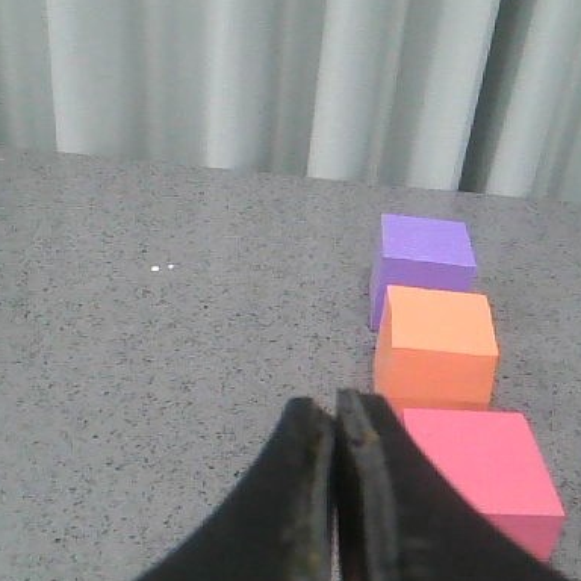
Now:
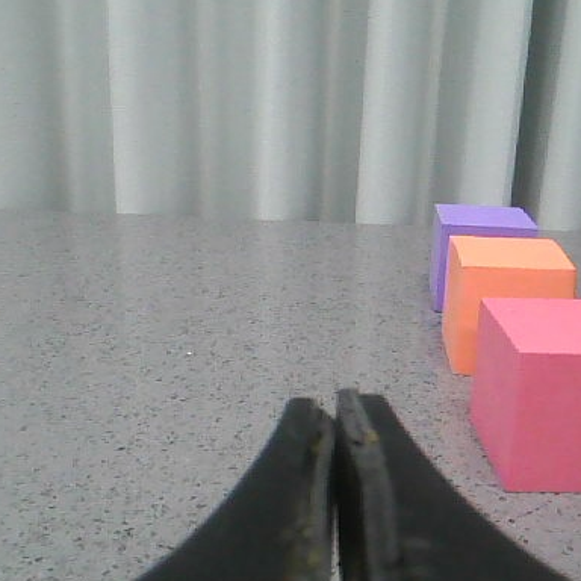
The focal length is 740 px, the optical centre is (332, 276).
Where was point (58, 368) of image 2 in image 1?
[0, 420]
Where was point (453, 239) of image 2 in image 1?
[390, 291]
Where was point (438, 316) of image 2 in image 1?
[373, 340]
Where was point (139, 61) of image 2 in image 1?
out of view
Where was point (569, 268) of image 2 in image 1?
[493, 354]
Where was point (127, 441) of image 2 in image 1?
[67, 530]
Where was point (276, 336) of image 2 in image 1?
[214, 370]
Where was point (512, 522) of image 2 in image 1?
out of view
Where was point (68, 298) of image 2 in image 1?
[9, 305]
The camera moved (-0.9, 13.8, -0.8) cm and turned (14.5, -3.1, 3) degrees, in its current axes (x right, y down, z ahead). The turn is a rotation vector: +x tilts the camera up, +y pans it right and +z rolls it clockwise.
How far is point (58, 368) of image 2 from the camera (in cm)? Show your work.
Match in image 1: (0, 420)
Lens distortion: small
Corrected for the turn = (0, 420) rotated by (-14.5, 3.1, -3) degrees = (34, 641)
Parallax in y = 641 - 368 = 273 px
Pixels from centre = 641 - 276 = 365 px
Depth = (focal length * move down - pixels from centre * move ahead) / parallax = (740 * 13.8 - 365 * (-0.8)) / 273 = (10212 - (-292)) / 273 = 10504 / 273 = 38.5 cm
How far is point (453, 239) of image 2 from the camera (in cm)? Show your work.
Match in image 1: (390, 291)
Lens distortion: small
Corrected for the turn = (390, 291) rotated by (-14.5, 3.1, -3) degrees = (439, 480)
Parallax in y = 480 - 239 = 241 px
Pixels from centre = 480 - 276 = 204 px
Depth = (focal length * move down - pixels from centre * move ahead) / parallax = (740 * 13.8 - 204 * (-0.8)) / 241 = (10212 - (-163.2)) / 241 = 10375.2 / 241 = 43.1 cm
